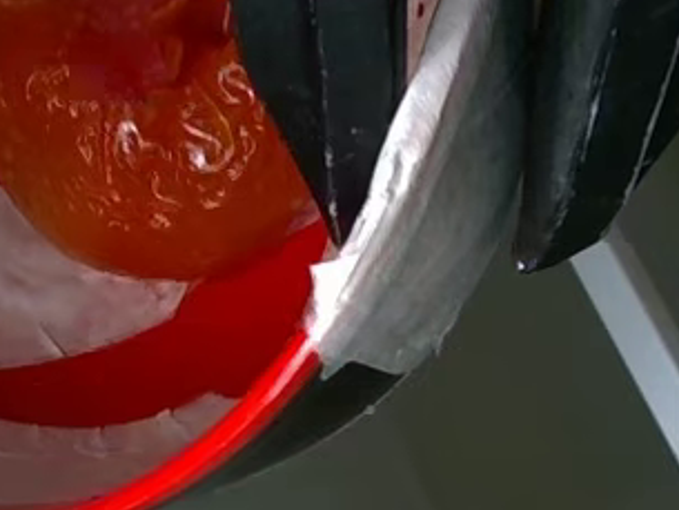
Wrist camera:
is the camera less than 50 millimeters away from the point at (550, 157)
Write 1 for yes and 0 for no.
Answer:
0
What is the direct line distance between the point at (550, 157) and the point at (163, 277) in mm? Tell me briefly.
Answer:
Estimated: 83 millimeters.
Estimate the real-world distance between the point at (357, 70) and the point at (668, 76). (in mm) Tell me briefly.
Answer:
My estimate is 25 millimeters.
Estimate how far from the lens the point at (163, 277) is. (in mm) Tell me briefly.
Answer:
147 millimeters or so.
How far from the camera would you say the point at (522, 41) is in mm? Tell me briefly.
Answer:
Around 80 millimeters.
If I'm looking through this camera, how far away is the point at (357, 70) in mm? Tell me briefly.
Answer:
Its depth is about 71 millimeters.
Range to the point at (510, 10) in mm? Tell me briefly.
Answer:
Around 76 millimeters.
